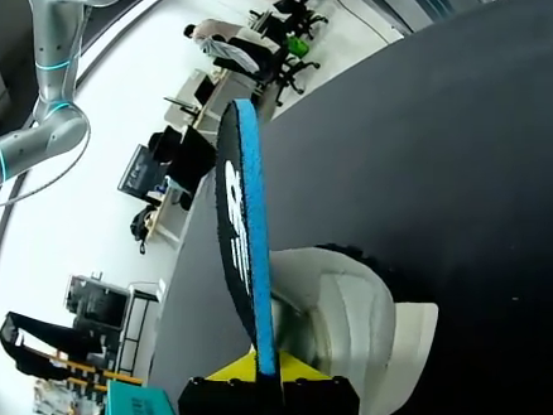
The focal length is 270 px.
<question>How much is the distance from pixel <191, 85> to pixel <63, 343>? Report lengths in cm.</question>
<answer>The straight-line distance between pixel <191, 85> and pixel <63, 343> is 344.5cm.</answer>
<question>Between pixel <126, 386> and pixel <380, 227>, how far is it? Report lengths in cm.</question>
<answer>Between pixel <380, 227> and pixel <126, 386>, the distance is 60.9cm.</answer>
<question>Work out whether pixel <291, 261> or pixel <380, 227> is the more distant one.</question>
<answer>For pixel <291, 261> versus pixel <380, 227>, the deeper object is pixel <380, 227>.</answer>
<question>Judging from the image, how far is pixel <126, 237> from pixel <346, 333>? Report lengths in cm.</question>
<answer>Measured in 3D, the distance from pixel <126, 237> to pixel <346, 333> is 303.6cm.</answer>
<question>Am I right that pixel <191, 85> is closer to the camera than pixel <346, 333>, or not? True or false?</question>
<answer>False.</answer>
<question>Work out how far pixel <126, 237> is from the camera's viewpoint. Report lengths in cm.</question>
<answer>The camera sees pixel <126, 237> at a depth of 262.4cm.</answer>
